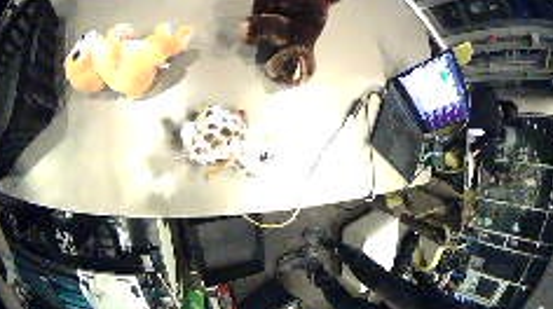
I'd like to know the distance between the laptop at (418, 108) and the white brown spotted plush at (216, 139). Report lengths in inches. 28.2 in.
